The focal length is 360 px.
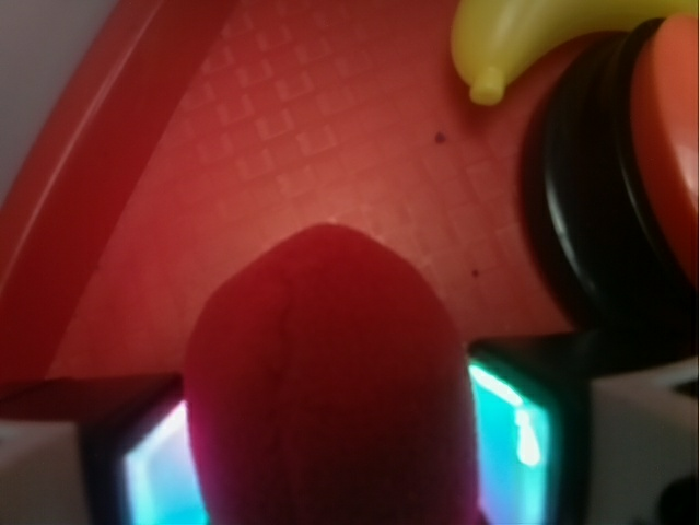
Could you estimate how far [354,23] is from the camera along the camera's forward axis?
92mm

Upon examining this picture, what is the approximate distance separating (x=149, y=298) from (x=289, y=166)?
0.151 ft

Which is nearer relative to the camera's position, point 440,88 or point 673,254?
point 673,254

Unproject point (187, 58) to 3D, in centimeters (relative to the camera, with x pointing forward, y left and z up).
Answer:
(8.9, 3.7, 5.3)

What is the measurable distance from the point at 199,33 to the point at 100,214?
5.2 centimetres

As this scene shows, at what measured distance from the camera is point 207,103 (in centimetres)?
9.1

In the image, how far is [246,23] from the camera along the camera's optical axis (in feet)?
0.31

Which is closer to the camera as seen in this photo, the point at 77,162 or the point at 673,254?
the point at 673,254

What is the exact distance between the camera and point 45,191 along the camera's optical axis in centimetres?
7.3

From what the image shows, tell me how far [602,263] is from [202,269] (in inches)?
3.31

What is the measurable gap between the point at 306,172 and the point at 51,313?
0.227 ft

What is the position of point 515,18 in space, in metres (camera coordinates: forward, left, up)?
(0.068, -0.037, 0.050)

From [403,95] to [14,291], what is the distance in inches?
3.98

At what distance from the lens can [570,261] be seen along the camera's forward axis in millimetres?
71

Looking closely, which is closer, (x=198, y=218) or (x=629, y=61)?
(x=629, y=61)

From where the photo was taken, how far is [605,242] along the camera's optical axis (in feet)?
0.21

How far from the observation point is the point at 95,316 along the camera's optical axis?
0.277 feet

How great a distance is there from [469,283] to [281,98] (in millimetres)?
64

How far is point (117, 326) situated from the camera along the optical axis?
0.275 feet

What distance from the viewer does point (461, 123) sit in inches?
3.42

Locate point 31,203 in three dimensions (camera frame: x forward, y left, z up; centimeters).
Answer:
(7.3, 6.5, 1.4)
